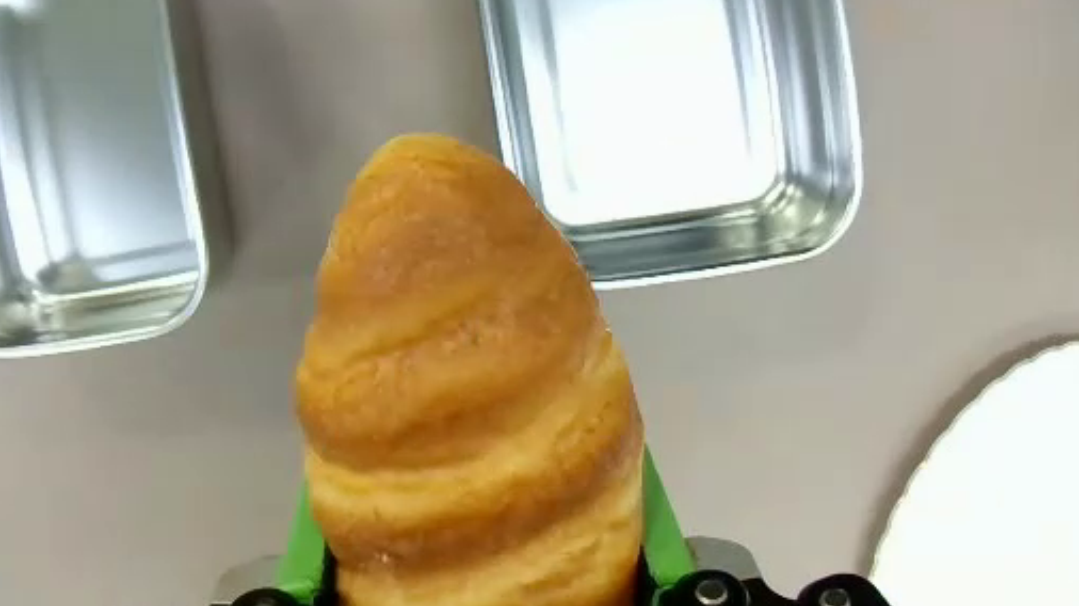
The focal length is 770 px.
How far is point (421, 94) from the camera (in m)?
0.303
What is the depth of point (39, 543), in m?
0.367
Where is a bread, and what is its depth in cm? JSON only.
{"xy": [470, 408], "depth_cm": 10.4}
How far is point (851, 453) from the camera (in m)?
0.325
